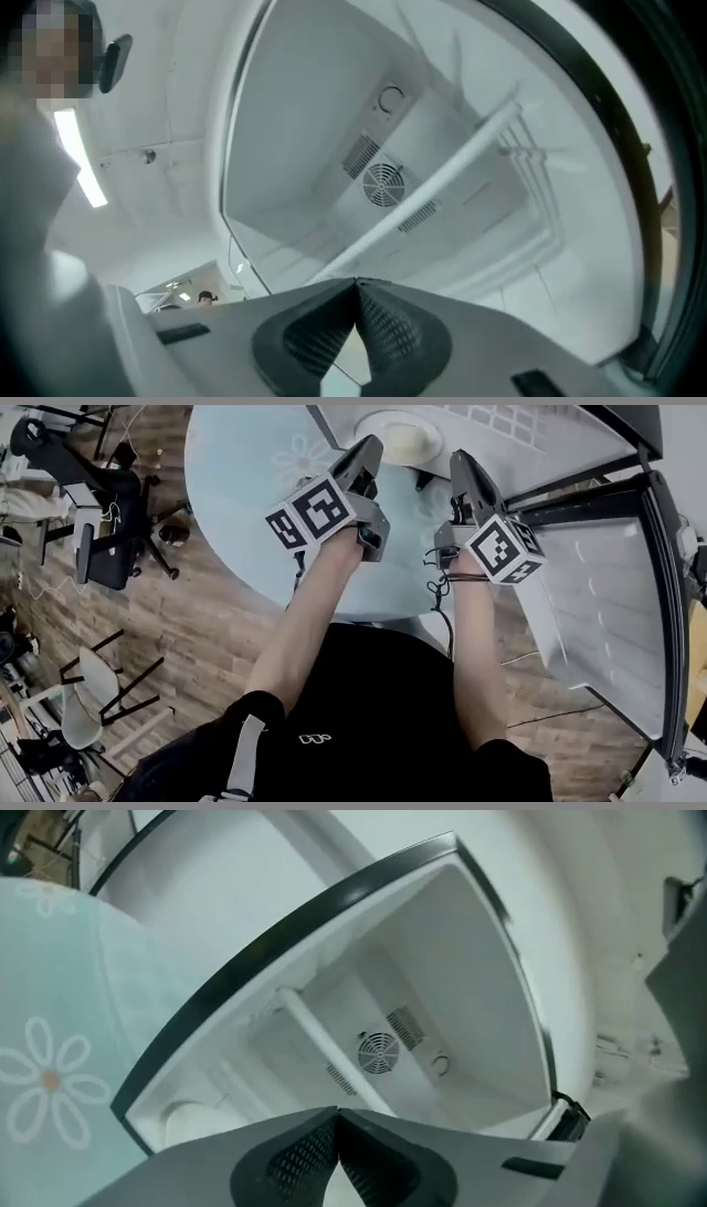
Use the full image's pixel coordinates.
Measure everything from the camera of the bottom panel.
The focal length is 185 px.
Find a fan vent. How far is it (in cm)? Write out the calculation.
Pixel: (377, 1051)
Edges: (356, 1053), (399, 1053)
Span in the image = 399 - 356 = 43 px
Physical span ~ 8.1 cm
Depth = focal length * physical span / span in the image = 185 * 8.1 / 43 = 34.8 cm
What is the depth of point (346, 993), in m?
0.319
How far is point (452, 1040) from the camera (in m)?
0.324
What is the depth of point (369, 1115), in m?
0.091
